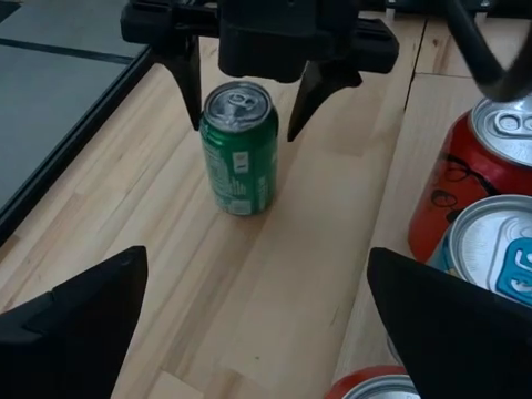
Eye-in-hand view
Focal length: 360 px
how much do we translate the arm in the plane at right angles to the fingers to target the red can at pixel x=510, y=153
1) 0.12 meters to the right, 0.02 meters down
2) 0.12 meters to the left, 0.02 meters up
3) 0.12 meters to the left, 0.02 meters down
4) 0.12 meters to the right, 0.02 meters up

4)

Is the blue-topped can at pixel x=508, y=248 on the gripper's right or left side?
1) left
2) right

2)

Across and up/down, how far is the green can at pixel x=239, y=120 from where the TCP is pointing?
1) 0.00 meters to the left, 0.02 meters down
2) 0.00 meters to the left, 0.02 meters up

2)

What distance along the pointing axis separates the jaws from the green can at pixel x=239, y=120?
1) 0.18 meters
2) 0.10 meters

1)

Along the tool's pointing axis, how far past the tip is the red can at pixel x=510, y=153?
1) 0.04 meters
2) 0.09 meters
3) 0.14 meters
4) 0.06 meters

4)

